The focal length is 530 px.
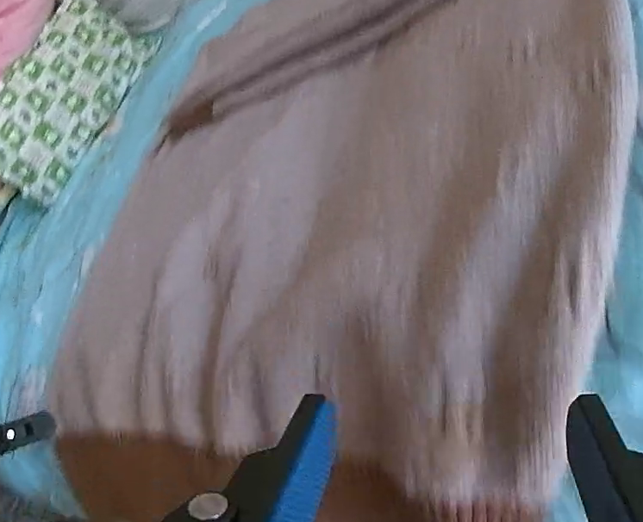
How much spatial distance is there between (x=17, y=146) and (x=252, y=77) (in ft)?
1.612

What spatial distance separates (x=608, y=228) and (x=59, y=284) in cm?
52.6

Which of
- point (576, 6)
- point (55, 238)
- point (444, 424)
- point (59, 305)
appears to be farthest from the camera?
point (55, 238)

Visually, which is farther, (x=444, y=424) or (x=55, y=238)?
(x=55, y=238)

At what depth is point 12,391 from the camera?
0.414 m

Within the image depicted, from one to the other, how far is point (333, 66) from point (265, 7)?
249 mm

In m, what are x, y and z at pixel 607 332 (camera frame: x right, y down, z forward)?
(0.074, 0.019, 0.124)

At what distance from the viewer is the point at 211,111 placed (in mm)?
450

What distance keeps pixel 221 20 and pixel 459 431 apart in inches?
26.13

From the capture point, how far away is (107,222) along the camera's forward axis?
1.753 ft

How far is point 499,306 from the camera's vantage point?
14.5cm

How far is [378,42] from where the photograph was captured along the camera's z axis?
0.335 meters

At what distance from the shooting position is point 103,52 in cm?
77.5

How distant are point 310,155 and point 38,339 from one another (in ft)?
1.094

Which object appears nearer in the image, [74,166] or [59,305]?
[59,305]

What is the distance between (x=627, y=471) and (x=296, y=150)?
0.885ft

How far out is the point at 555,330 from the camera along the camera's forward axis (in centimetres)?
12.7

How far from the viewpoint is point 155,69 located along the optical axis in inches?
29.91

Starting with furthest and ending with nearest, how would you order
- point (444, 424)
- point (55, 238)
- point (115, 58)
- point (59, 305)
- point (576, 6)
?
1. point (115, 58)
2. point (55, 238)
3. point (59, 305)
4. point (576, 6)
5. point (444, 424)

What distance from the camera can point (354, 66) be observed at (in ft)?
1.118

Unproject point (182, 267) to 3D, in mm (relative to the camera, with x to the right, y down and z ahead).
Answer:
(-83, 3, 308)

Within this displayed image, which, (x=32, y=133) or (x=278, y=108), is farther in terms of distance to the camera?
(x=32, y=133)

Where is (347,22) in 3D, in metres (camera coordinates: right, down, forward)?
(0.012, -0.171, 0.358)
